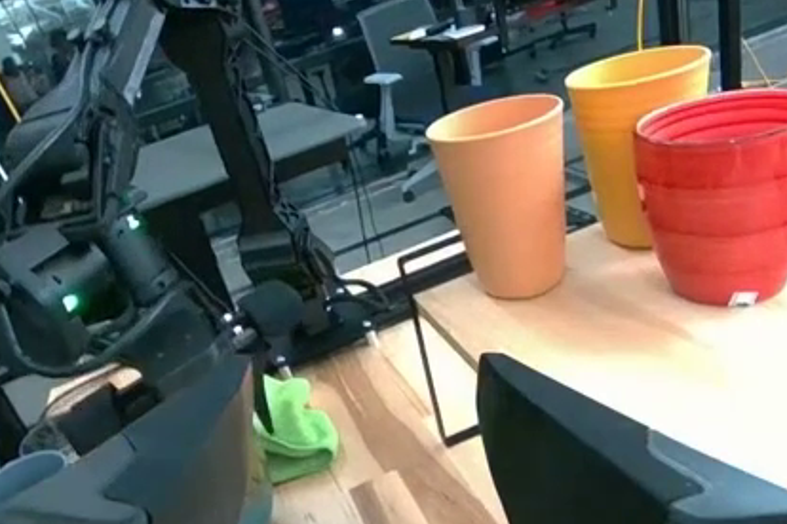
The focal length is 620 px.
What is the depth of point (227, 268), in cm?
124.2
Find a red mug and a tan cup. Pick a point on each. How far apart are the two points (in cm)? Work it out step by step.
Red mug: pixel (730, 147), depth ≈ 31.4 cm
Tan cup: pixel (499, 139), depth ≈ 37.0 cm
Offset in the image plane ≈ 10.3 cm
Depth offset = 37.0 − 31.4 = 5.6 cm
Distance = √(offset in the image plane² + depth offset²) = √(10.3² + 5.6²) = 11.7 cm
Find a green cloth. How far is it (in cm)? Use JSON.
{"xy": [299, 443], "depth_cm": 57.1}
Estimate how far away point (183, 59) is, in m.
0.583
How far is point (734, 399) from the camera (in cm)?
29.8
